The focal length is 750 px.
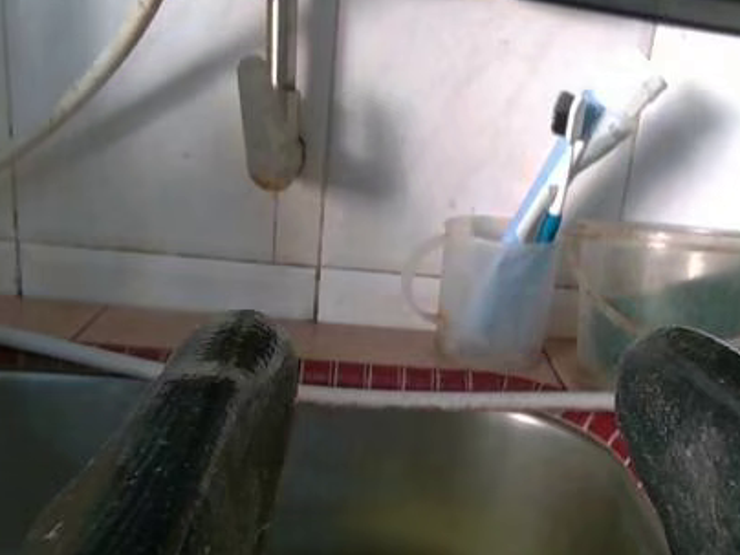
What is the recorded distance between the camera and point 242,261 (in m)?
0.484

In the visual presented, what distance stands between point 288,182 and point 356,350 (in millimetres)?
113

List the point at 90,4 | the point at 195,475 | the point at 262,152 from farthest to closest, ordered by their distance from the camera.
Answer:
1. the point at 90,4
2. the point at 262,152
3. the point at 195,475

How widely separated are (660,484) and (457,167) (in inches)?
15.33

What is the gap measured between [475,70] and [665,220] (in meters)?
0.161

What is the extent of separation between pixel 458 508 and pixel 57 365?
0.791ft

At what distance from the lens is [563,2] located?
43.6 cm

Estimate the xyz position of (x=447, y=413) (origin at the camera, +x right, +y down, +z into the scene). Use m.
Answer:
(0.044, 0.075, 0.406)

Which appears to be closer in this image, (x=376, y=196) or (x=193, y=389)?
(x=193, y=389)

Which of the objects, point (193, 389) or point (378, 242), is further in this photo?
point (378, 242)

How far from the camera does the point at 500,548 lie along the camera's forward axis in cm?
42.5

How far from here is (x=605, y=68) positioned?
1.479 feet

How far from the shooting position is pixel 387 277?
1.596 feet

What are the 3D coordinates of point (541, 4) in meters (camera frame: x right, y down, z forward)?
(0.104, -0.165, 0.440)

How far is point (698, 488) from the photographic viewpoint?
7.9 cm

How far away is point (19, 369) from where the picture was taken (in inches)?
16.24

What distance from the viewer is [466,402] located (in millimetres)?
400

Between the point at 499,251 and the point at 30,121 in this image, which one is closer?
the point at 499,251

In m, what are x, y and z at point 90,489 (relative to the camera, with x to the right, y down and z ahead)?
(-0.024, 0.018, 0.063)

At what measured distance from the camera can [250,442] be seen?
7.7cm

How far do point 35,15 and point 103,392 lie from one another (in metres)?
0.225

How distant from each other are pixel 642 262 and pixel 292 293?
22.6cm

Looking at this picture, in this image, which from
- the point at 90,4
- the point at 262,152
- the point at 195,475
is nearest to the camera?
the point at 195,475
